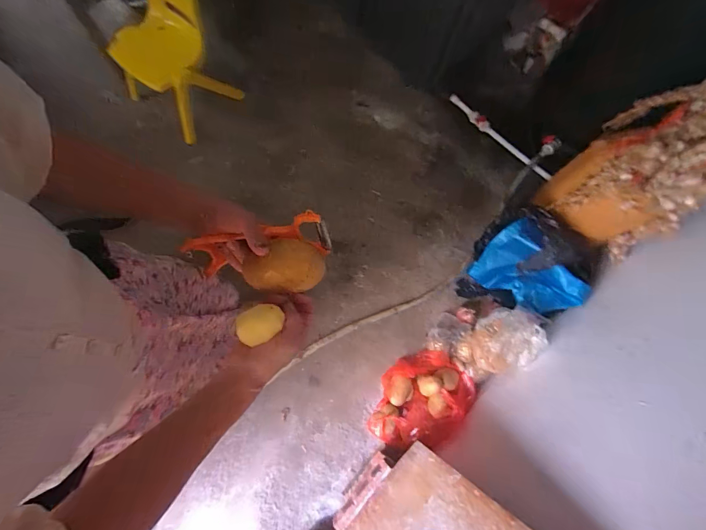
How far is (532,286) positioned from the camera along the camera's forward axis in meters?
1.203

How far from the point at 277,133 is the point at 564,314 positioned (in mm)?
1392

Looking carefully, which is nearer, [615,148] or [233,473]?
[615,148]

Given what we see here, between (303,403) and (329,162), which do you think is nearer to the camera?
(303,403)

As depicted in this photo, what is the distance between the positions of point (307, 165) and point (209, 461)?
124.5 centimetres

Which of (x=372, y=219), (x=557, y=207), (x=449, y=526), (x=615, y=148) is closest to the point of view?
(x=449, y=526)

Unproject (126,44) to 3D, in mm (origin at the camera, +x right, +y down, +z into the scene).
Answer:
(-809, -785, 1157)

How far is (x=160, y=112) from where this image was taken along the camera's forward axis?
57.37 inches

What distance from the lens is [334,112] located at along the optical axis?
1.547 m

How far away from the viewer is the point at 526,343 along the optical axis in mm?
1092

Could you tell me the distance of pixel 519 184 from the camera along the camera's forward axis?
1.451m

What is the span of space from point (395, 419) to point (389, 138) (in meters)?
1.190

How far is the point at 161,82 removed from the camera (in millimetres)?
1220

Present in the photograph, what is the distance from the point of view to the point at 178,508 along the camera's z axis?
107.5cm

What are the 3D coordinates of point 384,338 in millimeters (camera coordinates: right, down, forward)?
(124, 290, 1275)

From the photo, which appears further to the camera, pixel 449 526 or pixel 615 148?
pixel 615 148

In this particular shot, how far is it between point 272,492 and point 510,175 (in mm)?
1581

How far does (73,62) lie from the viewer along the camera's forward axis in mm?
1499

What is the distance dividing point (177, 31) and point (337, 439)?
1.606 metres

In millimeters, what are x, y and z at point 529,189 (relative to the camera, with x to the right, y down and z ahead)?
(783, -334, 1438)

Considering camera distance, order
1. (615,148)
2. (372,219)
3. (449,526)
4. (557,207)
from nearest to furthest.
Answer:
(449,526)
(615,148)
(557,207)
(372,219)

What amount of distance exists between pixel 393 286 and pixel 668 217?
2.865ft

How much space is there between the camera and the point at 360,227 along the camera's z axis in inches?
54.92
